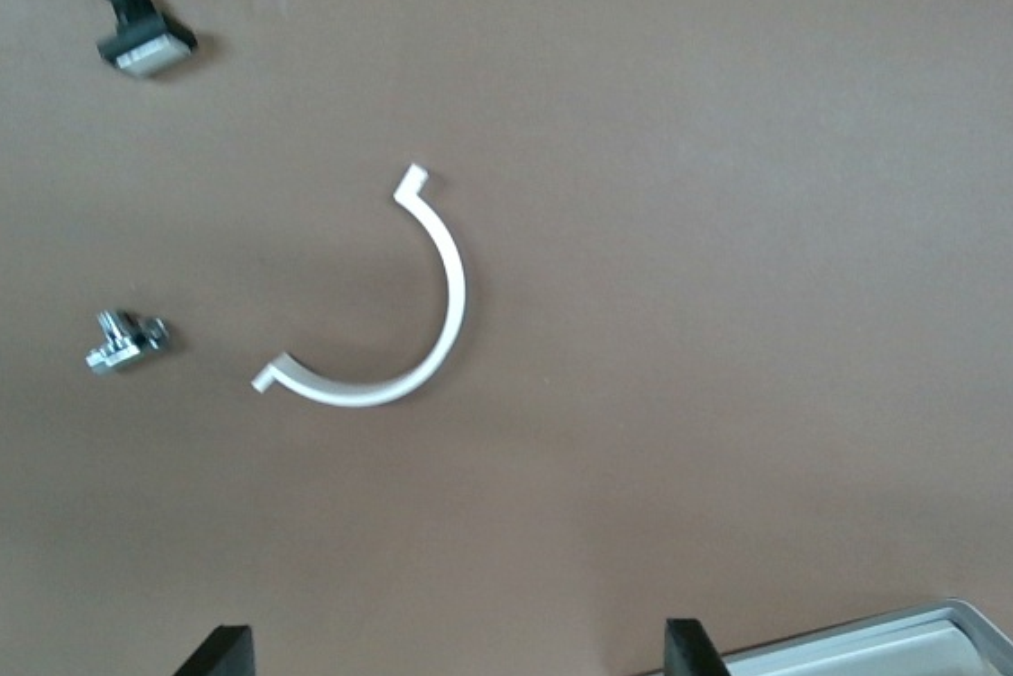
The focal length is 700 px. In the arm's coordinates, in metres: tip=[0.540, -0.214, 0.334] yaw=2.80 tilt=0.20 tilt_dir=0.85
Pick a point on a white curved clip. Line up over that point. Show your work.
White curved clip: at (282, 371)
Going straight down, the gripper lands at: (526, 332)
Error right in the image ≈ -0.172 m
Error up in the image ≈ -0.023 m
Image right, in the arm's axes = (cos(yaw), sin(yaw)) = (cos(2.80), sin(2.80)) = (-0.942, 0.335)
Image up, in the arm's axes = (-sin(yaw), cos(yaw)) = (-0.335, -0.942)
Move = error right * image right + error up * image up = -0.172 * (-0.942, 0.335) + (-0.023) * (-0.335, -0.942) = (0.170, -0.036) m
Target = tip + move = (0.540, -0.214) + (0.170, -0.036) = (0.710, -0.250) m
Length of the move = sqrt(0.170^2 + (-0.036)^2) = 0.174 m
Lined up before moving (within 0.02 m)? 0.174 >= 0.02, so no
